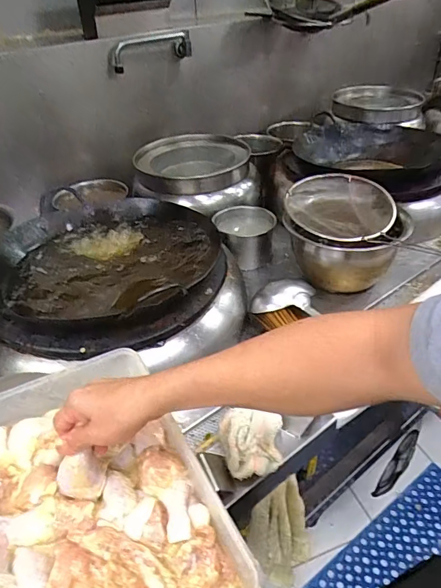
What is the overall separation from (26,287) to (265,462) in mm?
522

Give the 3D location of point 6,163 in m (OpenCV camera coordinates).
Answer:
(-0.555, -0.338, 1.105)

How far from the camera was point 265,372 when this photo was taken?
38.3cm

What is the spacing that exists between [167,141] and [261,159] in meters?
0.285

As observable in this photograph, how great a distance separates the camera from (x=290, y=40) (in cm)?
140.6

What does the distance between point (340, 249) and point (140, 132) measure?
0.834 meters

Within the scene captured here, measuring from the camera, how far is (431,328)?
0.987 ft

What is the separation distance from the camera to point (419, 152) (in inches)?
50.45

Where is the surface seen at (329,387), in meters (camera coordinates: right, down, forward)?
(0.094, 0.081, 0.367)

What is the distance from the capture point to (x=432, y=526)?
1.250 meters

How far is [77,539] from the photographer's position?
432mm

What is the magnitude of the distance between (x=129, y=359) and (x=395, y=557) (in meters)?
1.070

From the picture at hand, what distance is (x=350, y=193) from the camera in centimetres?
100.8

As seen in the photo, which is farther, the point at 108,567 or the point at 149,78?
the point at 149,78

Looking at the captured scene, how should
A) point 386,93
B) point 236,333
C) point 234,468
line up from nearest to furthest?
point 234,468 → point 236,333 → point 386,93

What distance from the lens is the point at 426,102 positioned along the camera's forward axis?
1.574 metres

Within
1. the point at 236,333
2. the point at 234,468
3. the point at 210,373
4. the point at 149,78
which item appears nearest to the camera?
the point at 210,373

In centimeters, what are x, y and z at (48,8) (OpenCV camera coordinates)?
(-50.2, -83.2, 123.9)

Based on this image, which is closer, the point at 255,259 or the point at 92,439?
the point at 92,439

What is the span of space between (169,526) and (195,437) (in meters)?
0.228

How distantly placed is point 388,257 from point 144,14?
907 millimetres

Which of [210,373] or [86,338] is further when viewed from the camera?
[86,338]

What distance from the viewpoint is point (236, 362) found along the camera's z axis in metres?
0.393
